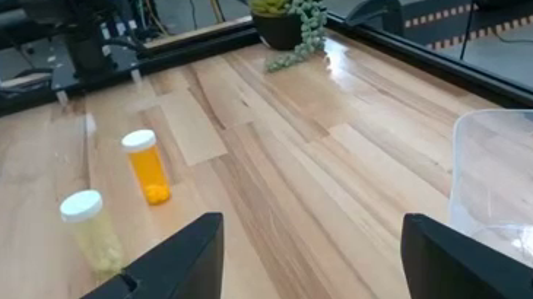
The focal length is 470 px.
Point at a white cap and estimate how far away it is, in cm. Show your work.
Position in the image: (81, 206)
Endpoints: (60, 211), (101, 201)
Apparent size = √((101 - 60)² + (211 - 201)²) = 42 px
Physical size ≈ 2.6 cm
Distance from the camera = focal length × physical size / apparent size = 470 × 2.6 / 42 = 29.1 cm
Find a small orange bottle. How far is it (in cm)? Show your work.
Position in the image: (139, 142)
Endpoints: (135, 131), (164, 201)
Apparent size = √((164 - 135)² + (201 - 131)²) = 76 px
Physical size ≈ 6.6 cm
Distance from the camera = focal length × physical size / apparent size = 470 × 6.6 / 76 = 40.8 cm
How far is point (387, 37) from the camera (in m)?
0.638
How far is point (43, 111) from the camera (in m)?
0.649
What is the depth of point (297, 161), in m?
0.426
